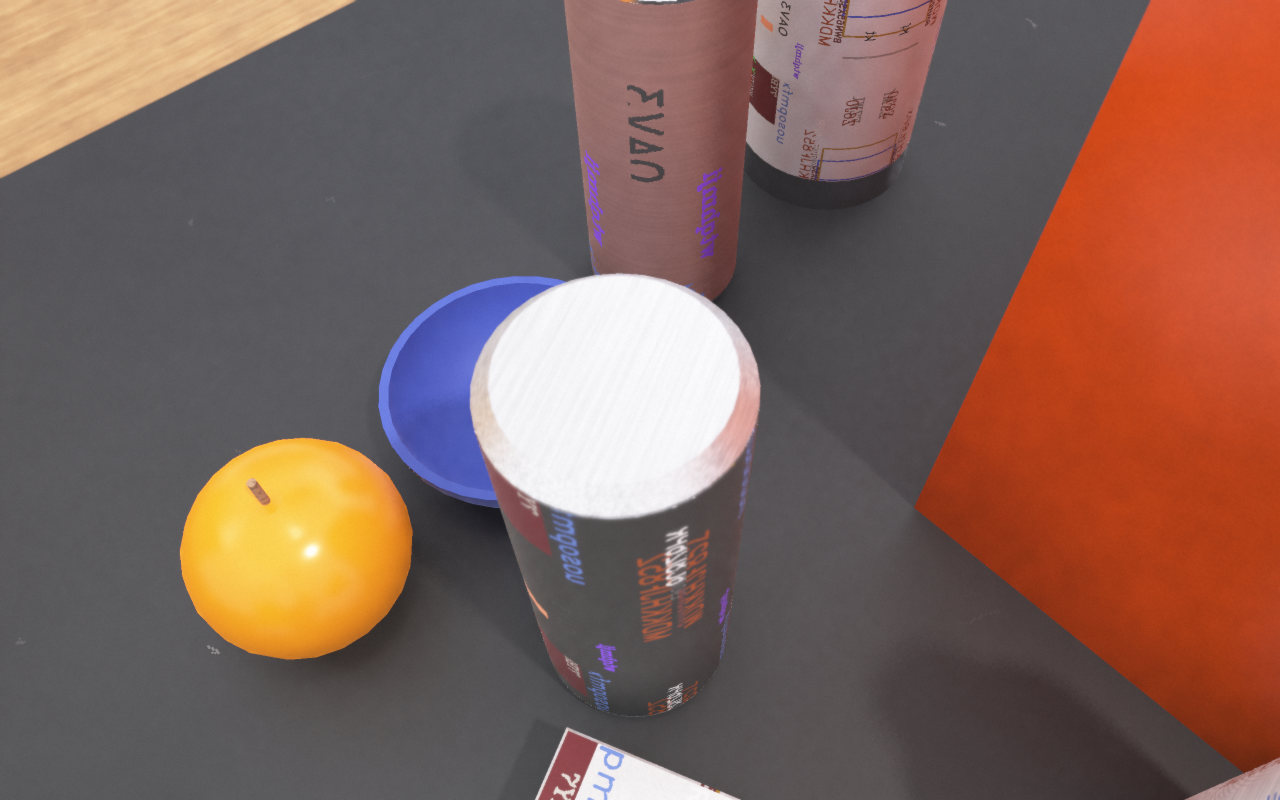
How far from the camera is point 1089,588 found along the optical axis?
10.34 inches

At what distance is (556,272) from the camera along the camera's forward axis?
362 millimetres

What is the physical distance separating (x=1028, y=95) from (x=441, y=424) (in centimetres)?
27.9

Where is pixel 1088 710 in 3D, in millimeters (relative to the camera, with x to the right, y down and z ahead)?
(125, 86, 271)

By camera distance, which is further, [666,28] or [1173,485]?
[666,28]

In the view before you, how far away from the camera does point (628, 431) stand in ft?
0.550

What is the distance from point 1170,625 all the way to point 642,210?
0.607 ft

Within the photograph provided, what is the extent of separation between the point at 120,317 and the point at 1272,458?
14.08 inches

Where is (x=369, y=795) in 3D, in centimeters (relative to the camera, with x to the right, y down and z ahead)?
(-7.3, 10.7, 26.4)

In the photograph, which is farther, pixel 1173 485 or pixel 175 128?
pixel 175 128

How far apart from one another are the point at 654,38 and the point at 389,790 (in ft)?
0.694

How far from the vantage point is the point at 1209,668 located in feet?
0.804

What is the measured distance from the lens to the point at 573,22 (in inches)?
10.24

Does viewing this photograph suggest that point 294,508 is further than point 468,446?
No

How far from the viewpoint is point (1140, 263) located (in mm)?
187

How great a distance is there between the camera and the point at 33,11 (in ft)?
5.271

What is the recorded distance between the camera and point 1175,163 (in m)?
0.169
